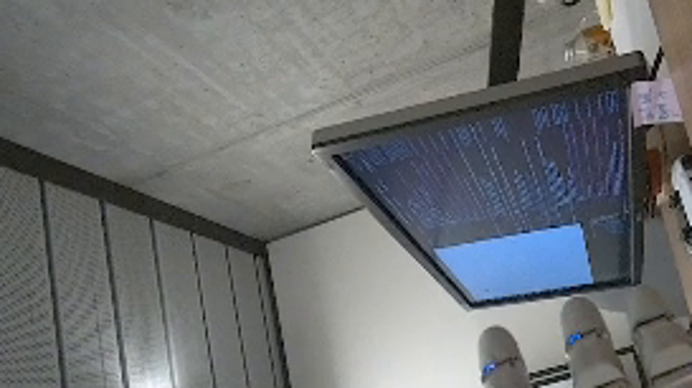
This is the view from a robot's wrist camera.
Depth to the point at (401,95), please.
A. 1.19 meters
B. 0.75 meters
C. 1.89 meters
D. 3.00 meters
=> C.
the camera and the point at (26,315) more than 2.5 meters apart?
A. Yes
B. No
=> B.
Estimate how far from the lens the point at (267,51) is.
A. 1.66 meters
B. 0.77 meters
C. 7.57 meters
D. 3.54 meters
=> A.
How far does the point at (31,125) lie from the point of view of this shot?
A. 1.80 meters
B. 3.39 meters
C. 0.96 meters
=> A.
